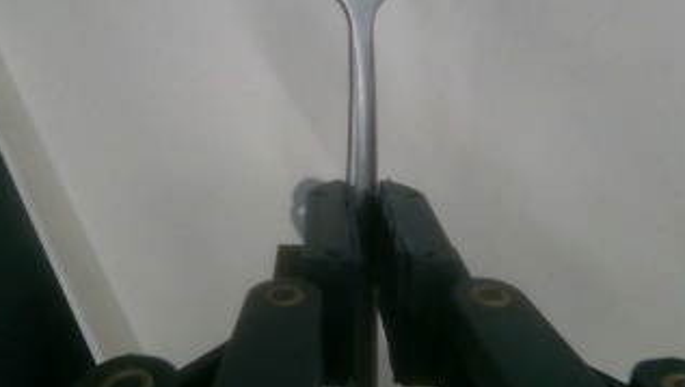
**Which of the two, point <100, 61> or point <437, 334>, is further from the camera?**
point <100, 61>

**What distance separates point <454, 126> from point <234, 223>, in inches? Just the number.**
3.1

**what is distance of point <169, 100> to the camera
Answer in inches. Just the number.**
6.6

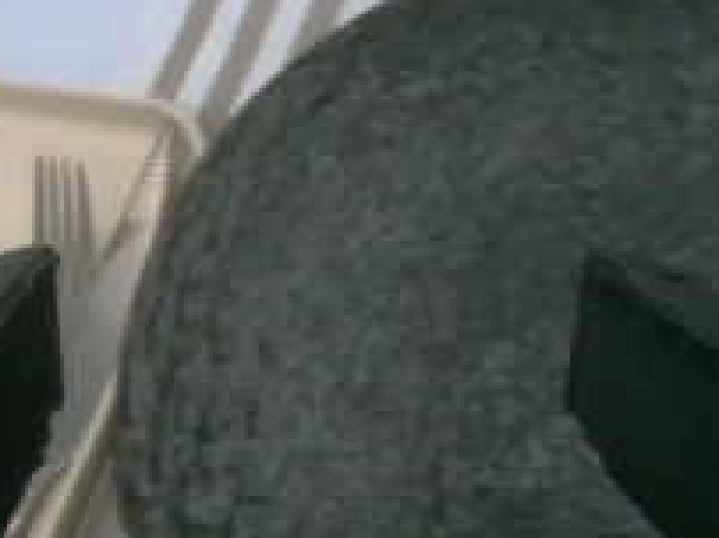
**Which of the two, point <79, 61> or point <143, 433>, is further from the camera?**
point <79, 61>

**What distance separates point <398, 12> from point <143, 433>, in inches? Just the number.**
5.0

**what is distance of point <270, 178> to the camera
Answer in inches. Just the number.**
7.8

